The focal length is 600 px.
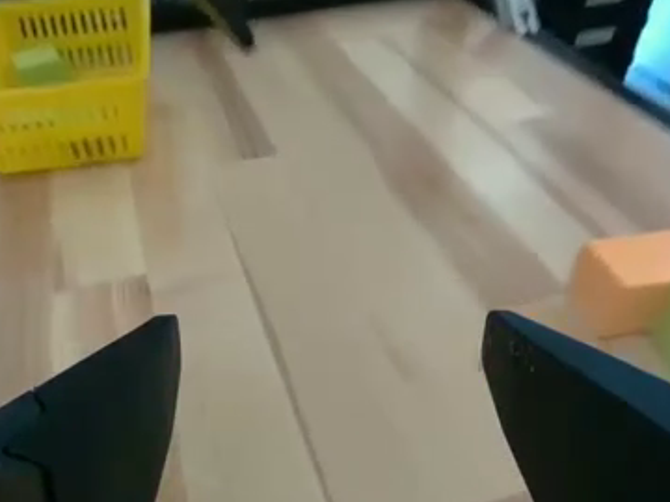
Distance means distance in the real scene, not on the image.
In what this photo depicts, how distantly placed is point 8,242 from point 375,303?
7.35 inches

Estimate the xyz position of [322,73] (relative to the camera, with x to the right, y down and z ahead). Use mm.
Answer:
(-10, -131, 441)

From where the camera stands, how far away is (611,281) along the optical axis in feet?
0.803

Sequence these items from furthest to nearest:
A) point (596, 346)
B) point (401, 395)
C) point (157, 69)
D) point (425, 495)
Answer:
point (157, 69) > point (596, 346) > point (401, 395) > point (425, 495)

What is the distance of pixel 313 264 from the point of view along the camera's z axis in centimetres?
28.6

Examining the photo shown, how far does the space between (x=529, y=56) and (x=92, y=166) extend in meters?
0.329

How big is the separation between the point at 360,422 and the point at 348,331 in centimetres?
4.4

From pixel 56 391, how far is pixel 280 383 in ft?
0.546

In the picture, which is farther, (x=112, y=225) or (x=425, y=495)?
(x=112, y=225)

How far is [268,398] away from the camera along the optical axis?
229 millimetres

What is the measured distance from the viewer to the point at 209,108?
0.400 m

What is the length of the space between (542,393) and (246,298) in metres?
0.191

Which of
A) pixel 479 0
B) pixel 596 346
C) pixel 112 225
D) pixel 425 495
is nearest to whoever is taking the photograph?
pixel 425 495

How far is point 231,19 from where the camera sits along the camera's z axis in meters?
0.174

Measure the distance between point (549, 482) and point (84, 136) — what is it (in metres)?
0.311

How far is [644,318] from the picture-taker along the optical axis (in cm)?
25.1

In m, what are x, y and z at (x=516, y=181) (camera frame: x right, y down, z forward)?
(0.099, -0.039, 0.343)

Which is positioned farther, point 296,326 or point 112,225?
point 112,225

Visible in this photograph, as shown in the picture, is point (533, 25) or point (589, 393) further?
point (533, 25)

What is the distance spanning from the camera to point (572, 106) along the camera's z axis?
0.407 m

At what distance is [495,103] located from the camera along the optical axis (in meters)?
0.411

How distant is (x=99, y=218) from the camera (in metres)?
0.308

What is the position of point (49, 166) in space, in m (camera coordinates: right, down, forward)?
(-0.168, -0.050, 0.338)
